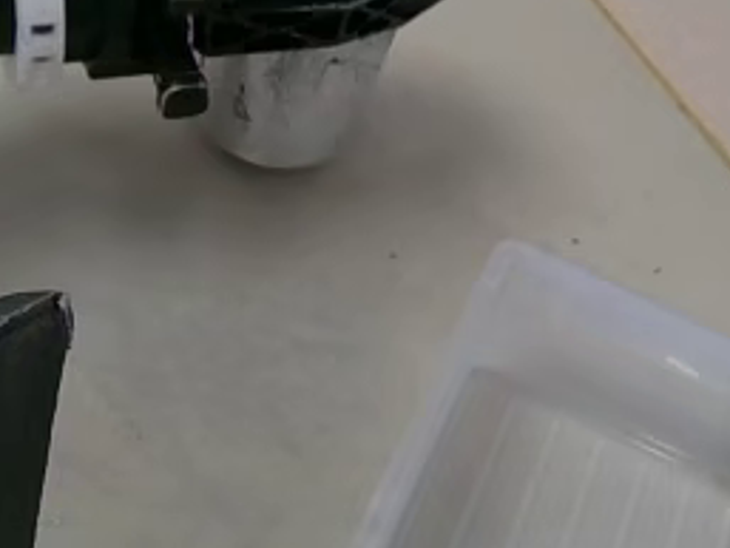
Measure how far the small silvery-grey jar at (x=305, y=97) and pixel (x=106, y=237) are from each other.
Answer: That's roughly 0.069 metres.
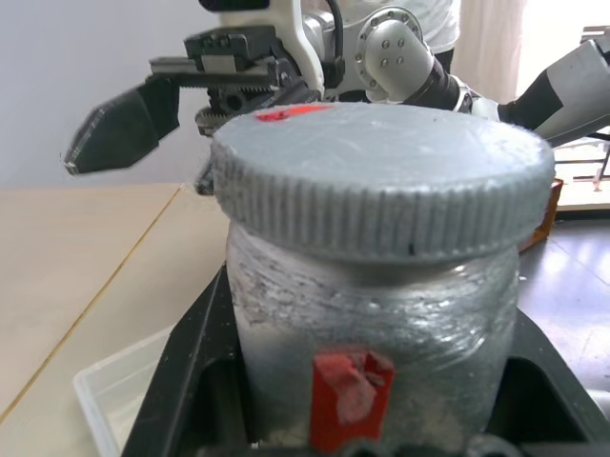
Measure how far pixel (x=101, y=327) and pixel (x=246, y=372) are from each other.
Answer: That's roughly 0.353 metres.
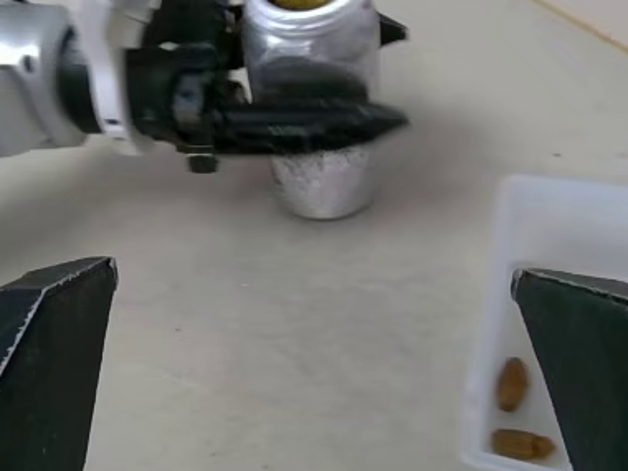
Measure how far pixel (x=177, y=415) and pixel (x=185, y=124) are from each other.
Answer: That's roughly 0.115 metres.
